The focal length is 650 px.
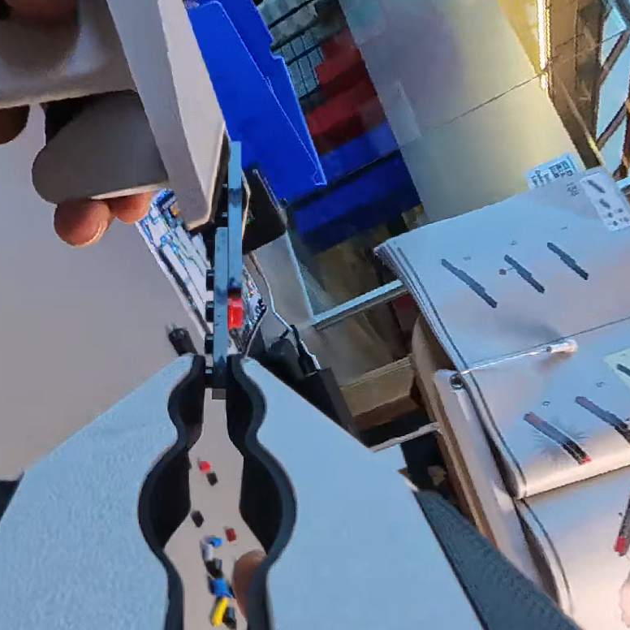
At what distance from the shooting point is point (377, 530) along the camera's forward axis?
86 millimetres

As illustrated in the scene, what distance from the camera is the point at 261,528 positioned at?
0.105 meters

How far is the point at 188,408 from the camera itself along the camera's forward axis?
0.372 feet

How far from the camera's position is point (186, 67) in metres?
0.155

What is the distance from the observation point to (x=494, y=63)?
4.967 m

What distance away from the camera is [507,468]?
1.530 ft

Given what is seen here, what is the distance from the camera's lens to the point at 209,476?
414 millimetres

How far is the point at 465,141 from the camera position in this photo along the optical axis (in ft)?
15.824
